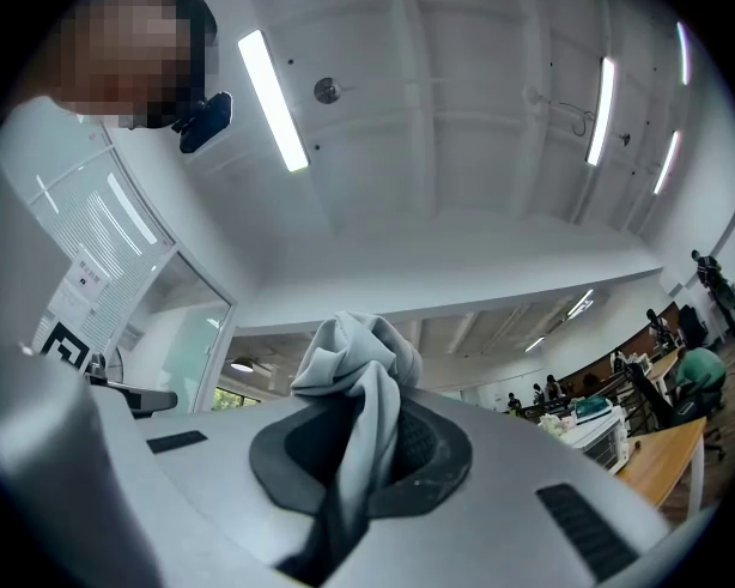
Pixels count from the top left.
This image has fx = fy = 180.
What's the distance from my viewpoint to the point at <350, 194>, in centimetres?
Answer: Around 233.0 centimetres
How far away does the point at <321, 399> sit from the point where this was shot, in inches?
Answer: Around 3.4 inches
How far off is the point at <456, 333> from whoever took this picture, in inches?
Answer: Around 192.8 inches
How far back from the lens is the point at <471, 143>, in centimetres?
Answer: Around 171.2 centimetres
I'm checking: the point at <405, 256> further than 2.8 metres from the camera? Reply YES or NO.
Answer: NO
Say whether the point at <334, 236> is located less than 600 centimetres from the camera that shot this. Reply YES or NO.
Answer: YES
